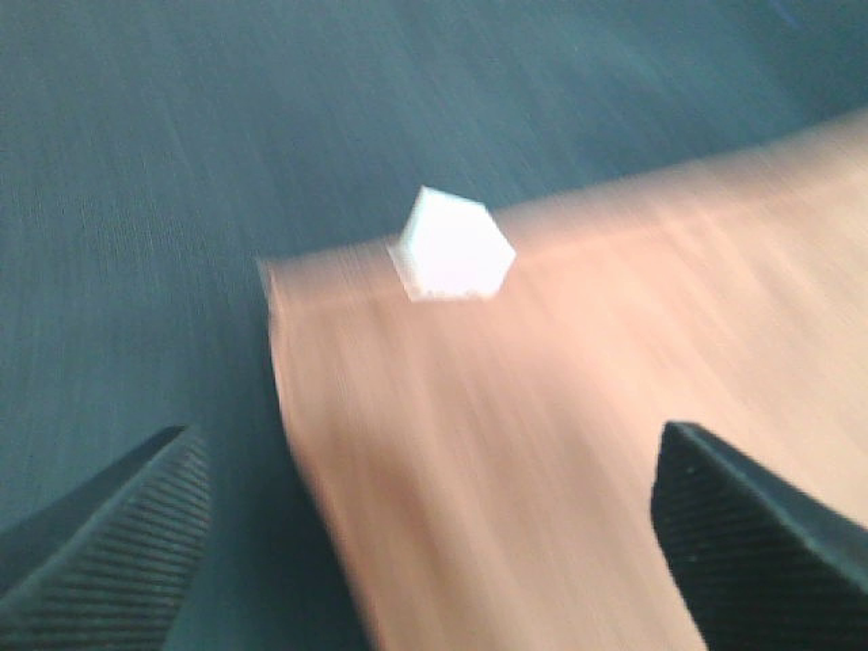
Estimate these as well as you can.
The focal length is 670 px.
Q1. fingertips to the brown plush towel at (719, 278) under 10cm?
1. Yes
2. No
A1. 2.

